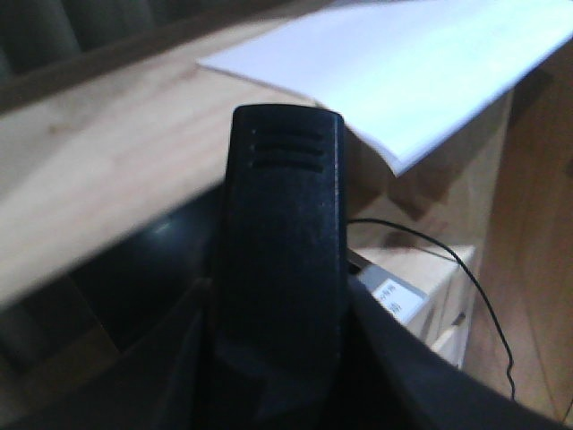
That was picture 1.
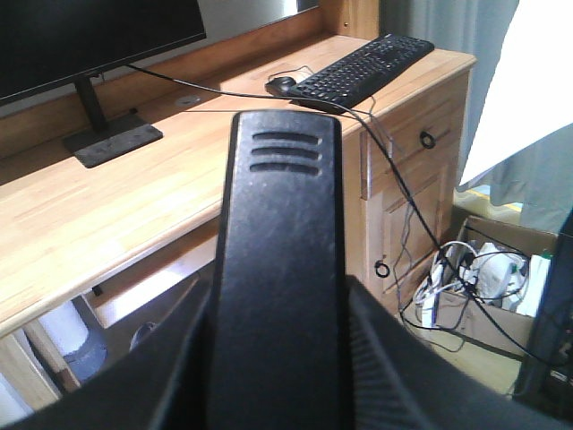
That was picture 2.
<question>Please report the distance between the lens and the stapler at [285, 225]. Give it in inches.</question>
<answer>4.3 inches.</answer>
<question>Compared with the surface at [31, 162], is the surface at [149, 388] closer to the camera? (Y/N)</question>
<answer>Y.</answer>
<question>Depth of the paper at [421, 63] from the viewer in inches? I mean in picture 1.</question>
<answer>13.1 inches.</answer>
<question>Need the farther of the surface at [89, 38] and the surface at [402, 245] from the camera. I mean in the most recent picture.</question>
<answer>The surface at [402, 245].</answer>
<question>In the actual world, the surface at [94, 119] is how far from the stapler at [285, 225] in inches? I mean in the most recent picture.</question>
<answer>39.6 inches.</answer>
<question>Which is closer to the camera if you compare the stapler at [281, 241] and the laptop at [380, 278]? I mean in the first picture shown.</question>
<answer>The stapler.</answer>
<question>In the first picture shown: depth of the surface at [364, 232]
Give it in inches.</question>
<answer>26.7 inches.</answer>
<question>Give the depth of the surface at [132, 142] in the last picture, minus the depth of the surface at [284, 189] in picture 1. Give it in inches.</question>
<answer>33.0 inches.</answer>
